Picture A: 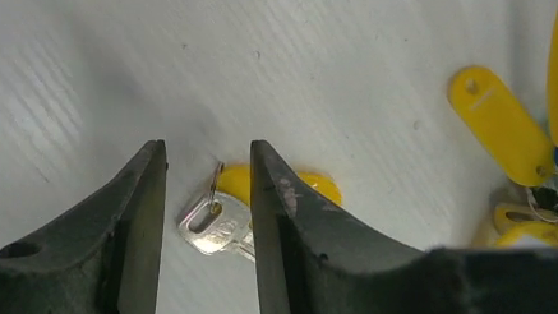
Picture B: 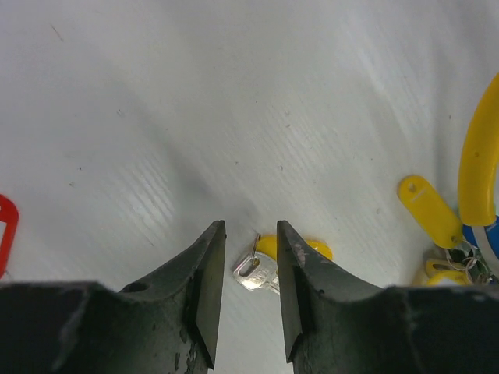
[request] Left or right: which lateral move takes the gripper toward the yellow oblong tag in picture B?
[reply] Right
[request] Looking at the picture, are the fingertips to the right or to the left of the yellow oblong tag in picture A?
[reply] Left
